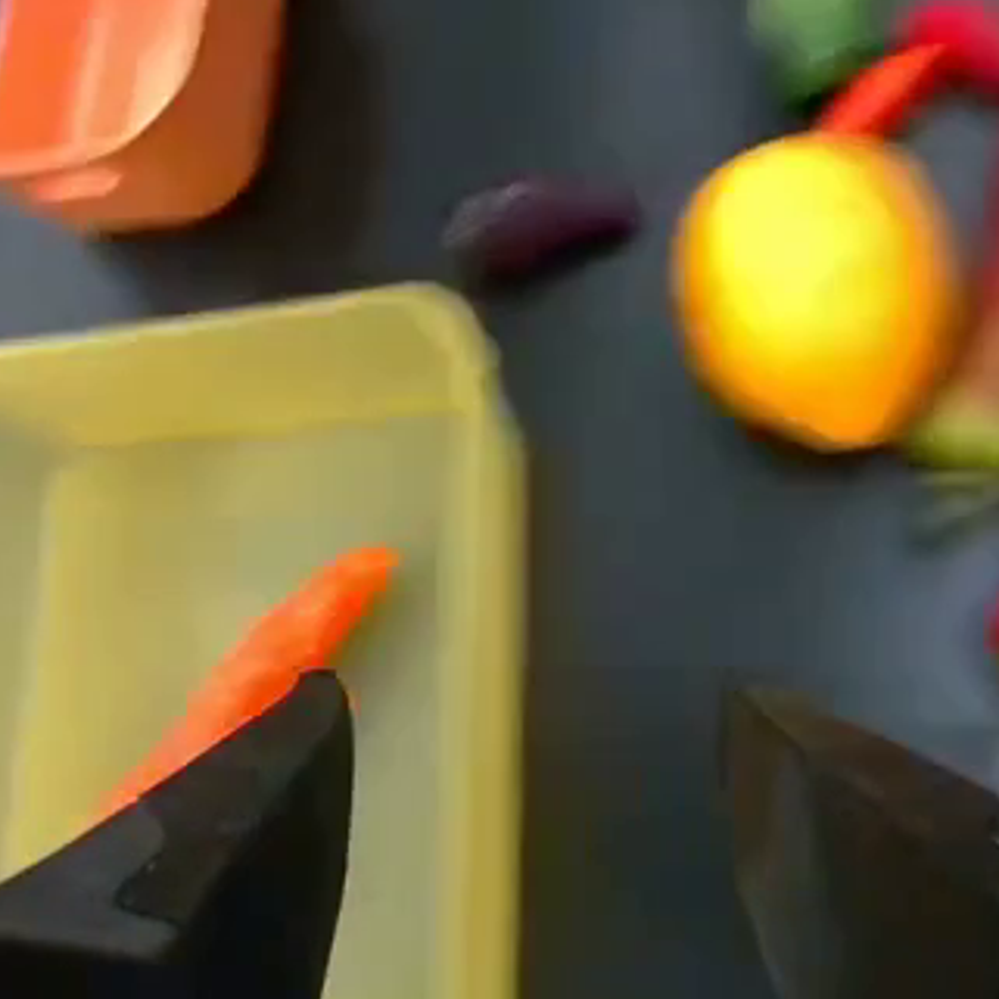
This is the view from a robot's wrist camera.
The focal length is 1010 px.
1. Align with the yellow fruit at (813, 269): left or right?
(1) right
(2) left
1
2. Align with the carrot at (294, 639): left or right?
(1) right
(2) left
2
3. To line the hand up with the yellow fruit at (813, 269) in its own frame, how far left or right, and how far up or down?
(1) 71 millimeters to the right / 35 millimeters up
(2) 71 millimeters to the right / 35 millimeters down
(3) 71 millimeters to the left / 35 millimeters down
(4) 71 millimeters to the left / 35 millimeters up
1
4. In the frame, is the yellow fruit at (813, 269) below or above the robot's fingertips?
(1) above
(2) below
1
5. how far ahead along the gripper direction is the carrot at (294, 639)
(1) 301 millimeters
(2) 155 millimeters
2
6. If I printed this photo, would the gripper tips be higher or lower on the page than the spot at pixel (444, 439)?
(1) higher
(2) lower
2
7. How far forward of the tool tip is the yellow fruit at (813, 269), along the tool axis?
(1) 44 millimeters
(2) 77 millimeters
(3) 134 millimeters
3
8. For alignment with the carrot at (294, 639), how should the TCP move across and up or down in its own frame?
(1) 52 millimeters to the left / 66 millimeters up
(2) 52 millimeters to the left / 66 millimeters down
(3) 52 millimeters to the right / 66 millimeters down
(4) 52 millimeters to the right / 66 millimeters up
2
